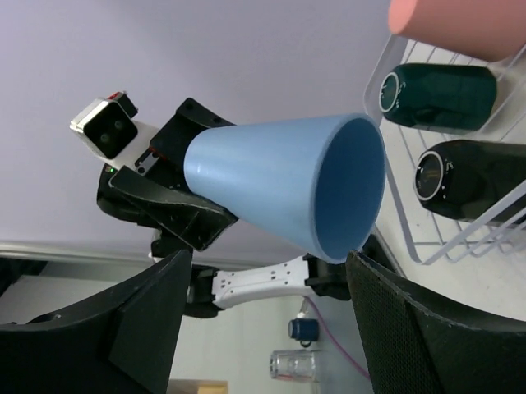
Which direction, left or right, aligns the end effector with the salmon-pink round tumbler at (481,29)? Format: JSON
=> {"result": "right"}
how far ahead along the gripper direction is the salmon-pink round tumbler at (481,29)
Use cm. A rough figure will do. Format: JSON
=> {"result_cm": 26}
